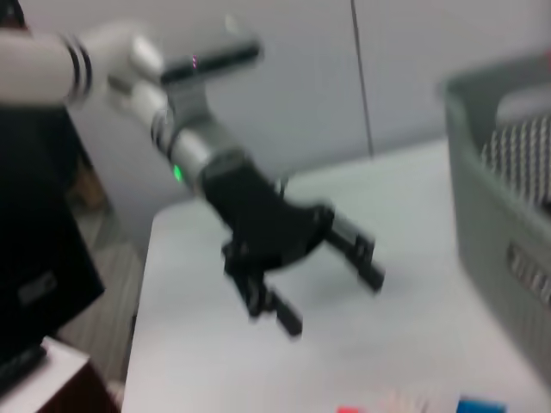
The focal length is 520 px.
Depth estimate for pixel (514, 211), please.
approx. 34 cm
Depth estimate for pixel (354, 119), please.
approx. 72 cm
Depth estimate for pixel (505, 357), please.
approx. 41 cm
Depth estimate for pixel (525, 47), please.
approx. 70 cm
